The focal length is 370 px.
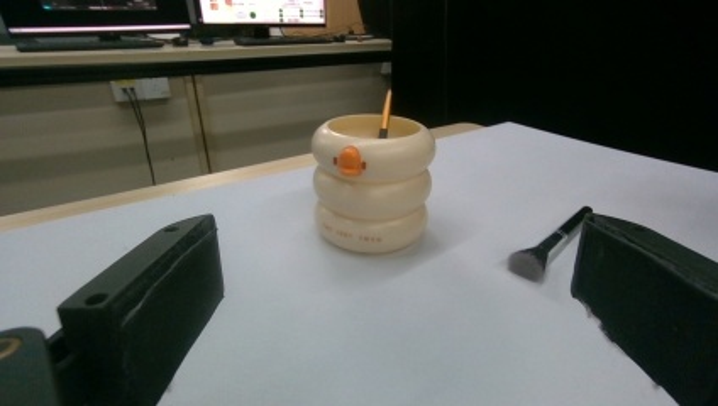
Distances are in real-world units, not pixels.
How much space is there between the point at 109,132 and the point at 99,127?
1.25 inches

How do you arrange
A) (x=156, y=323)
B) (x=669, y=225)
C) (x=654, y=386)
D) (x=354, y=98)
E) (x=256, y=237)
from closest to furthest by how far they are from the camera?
(x=156, y=323) → (x=654, y=386) → (x=256, y=237) → (x=669, y=225) → (x=354, y=98)

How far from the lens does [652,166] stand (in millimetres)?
499

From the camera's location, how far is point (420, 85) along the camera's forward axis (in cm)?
152.0

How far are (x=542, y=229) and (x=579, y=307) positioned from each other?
0.354 feet

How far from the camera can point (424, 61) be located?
4.841 feet

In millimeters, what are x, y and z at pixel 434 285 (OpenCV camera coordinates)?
(56, 62, 277)

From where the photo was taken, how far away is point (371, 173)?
0.888ft

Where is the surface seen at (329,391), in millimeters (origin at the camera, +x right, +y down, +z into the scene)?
(-17, 101, 197)

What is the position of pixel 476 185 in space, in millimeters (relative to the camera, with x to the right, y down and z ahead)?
(141, -22, 443)

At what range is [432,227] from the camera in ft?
1.16

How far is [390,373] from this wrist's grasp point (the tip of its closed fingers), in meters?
0.13

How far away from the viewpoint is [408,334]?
23.4 cm

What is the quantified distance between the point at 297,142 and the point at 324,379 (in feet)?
5.23

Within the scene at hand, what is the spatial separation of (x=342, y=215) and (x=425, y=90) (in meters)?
1.36

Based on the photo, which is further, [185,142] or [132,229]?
[185,142]

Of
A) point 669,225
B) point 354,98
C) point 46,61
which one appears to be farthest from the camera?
point 354,98

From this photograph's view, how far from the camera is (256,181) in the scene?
441 millimetres

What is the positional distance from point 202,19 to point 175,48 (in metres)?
0.23

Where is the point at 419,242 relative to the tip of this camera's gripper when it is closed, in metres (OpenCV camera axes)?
(0.043, 0.028, 0.215)

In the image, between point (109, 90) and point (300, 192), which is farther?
point (109, 90)

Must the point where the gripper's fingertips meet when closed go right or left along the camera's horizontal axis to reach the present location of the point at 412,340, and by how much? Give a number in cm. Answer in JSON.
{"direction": "right", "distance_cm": 2.3}

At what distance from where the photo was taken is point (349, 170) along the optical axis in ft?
0.88

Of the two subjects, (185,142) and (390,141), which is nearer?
(390,141)

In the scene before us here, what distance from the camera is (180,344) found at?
0.07 meters

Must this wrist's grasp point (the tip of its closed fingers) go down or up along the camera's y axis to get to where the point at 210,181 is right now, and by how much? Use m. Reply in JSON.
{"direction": "up", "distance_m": 0.036}

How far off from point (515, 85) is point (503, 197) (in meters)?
1.01
